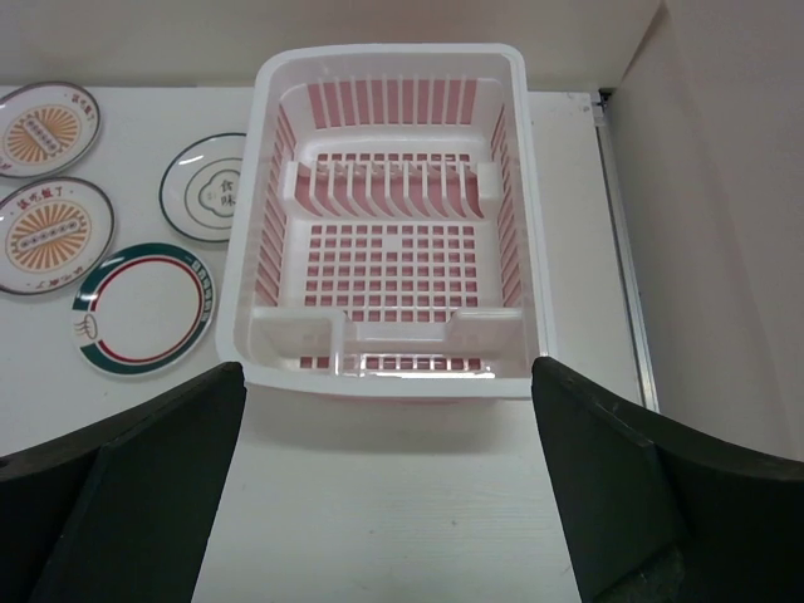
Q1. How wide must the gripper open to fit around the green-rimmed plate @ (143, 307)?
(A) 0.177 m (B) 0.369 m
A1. (A)

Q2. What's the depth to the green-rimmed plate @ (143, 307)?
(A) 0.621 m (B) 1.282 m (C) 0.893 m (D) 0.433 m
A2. (A)

